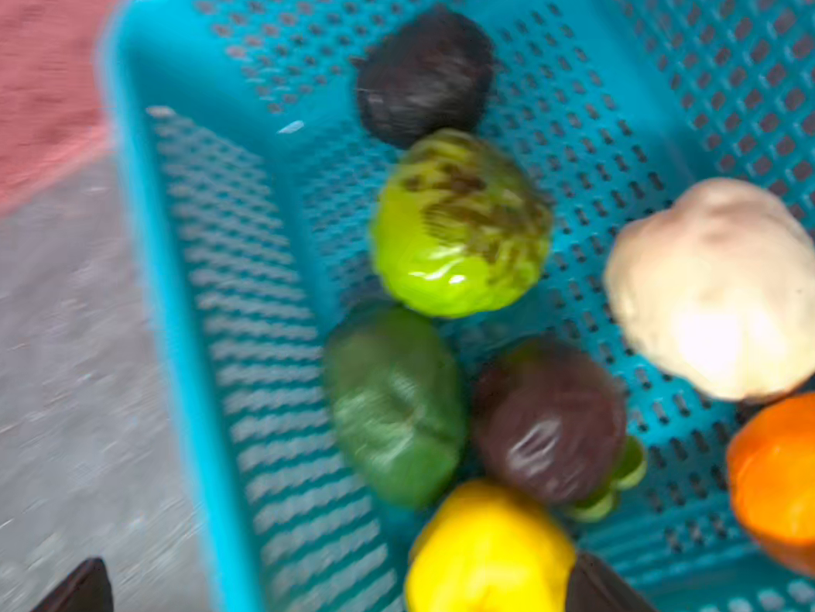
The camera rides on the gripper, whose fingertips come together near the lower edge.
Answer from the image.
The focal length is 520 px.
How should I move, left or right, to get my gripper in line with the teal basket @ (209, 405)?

Left

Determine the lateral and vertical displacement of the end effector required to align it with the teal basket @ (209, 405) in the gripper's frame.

4.3 cm to the left; 3.5 cm down

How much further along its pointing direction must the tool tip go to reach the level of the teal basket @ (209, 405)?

About 9.4 cm

